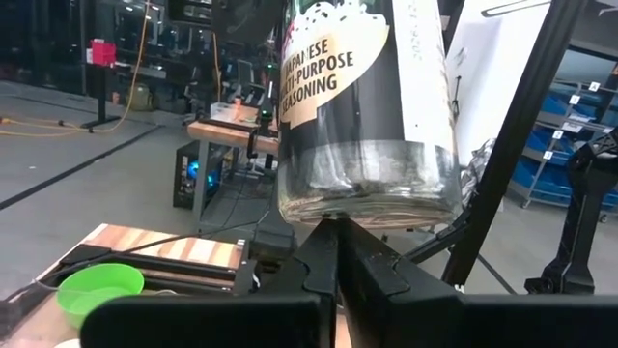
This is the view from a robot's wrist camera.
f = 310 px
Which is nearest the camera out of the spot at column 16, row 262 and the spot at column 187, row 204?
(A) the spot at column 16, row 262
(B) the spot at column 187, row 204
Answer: A
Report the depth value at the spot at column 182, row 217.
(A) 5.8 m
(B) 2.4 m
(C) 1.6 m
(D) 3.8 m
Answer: B
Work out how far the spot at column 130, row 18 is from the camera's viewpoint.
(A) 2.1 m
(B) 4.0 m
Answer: B
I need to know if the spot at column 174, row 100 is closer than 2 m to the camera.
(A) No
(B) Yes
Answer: A
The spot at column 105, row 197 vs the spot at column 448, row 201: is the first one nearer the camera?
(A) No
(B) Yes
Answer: A
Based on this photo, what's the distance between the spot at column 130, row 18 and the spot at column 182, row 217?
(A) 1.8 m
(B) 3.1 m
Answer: B
